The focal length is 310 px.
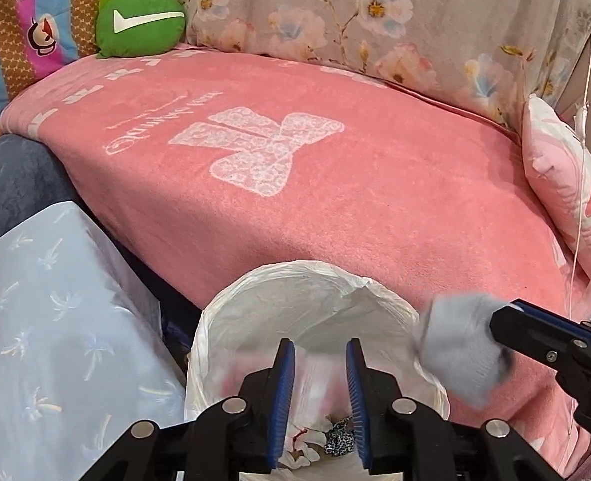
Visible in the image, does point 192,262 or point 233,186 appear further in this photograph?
point 192,262

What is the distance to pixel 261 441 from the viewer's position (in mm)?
65

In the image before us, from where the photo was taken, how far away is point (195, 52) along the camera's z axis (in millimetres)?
888

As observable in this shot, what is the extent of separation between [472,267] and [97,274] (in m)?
0.470

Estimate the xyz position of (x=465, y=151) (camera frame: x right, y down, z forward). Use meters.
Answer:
(0.354, -0.198, 0.563)

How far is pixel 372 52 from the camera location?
751mm

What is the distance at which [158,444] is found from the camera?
5.9 cm

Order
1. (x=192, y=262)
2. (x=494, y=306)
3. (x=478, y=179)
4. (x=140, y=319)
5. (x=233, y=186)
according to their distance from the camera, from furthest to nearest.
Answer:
1. (x=478, y=179)
2. (x=192, y=262)
3. (x=233, y=186)
4. (x=140, y=319)
5. (x=494, y=306)

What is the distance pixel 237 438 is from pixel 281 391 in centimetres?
2.3

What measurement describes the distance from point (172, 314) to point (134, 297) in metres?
0.149

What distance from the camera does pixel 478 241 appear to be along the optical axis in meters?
0.380

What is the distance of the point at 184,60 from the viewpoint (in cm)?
79.9

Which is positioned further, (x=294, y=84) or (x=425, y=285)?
(x=294, y=84)

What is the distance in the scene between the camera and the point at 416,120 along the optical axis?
2.054 feet

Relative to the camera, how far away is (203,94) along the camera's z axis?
23.54 inches

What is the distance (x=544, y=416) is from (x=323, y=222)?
1.333 feet

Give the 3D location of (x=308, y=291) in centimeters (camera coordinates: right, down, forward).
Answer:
(1.6, 6.0, 36.1)

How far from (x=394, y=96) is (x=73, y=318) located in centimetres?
82.1

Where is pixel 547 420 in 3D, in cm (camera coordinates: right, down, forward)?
(33.6, 23.5, 25.4)

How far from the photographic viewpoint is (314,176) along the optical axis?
1.393 feet

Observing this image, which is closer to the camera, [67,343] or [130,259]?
[67,343]

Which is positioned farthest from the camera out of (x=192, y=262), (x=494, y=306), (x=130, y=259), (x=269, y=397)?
(x=130, y=259)

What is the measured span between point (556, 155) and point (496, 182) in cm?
14.1
